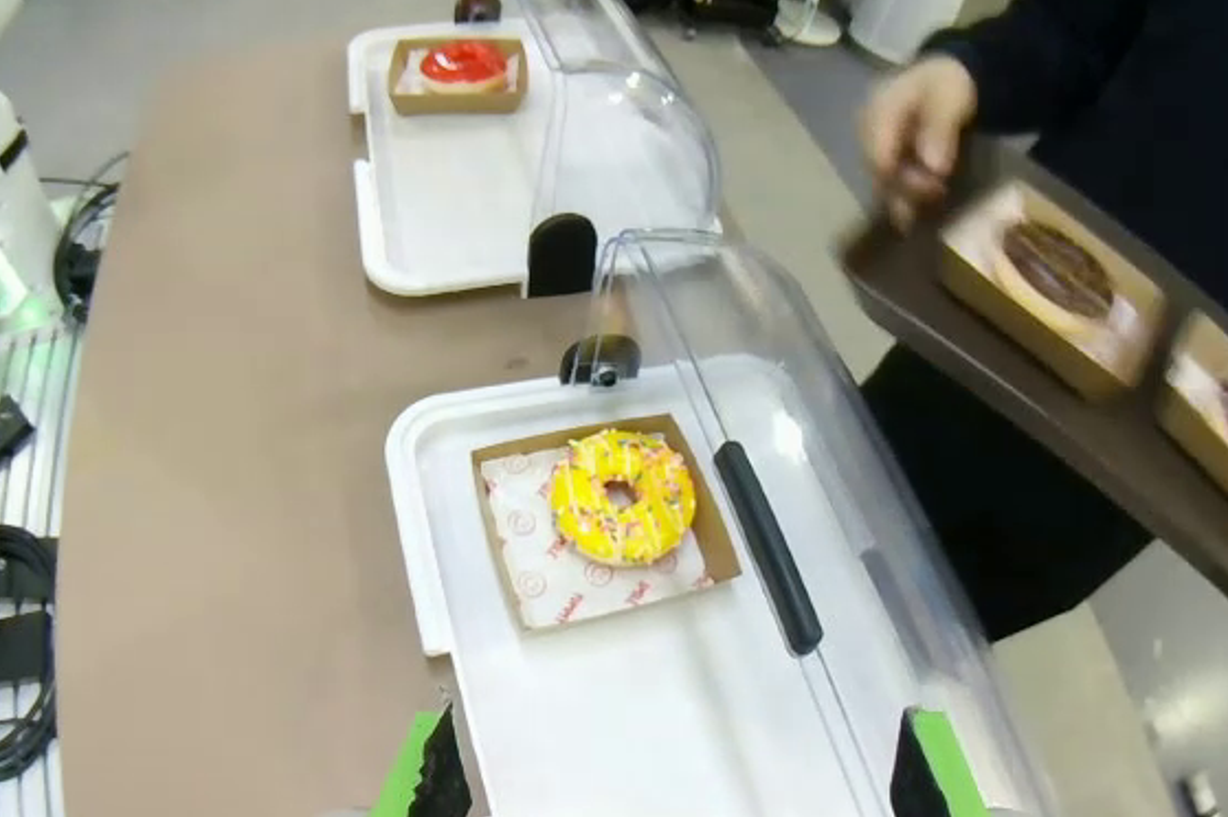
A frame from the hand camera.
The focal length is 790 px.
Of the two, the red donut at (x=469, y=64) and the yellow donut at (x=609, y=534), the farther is the red donut.
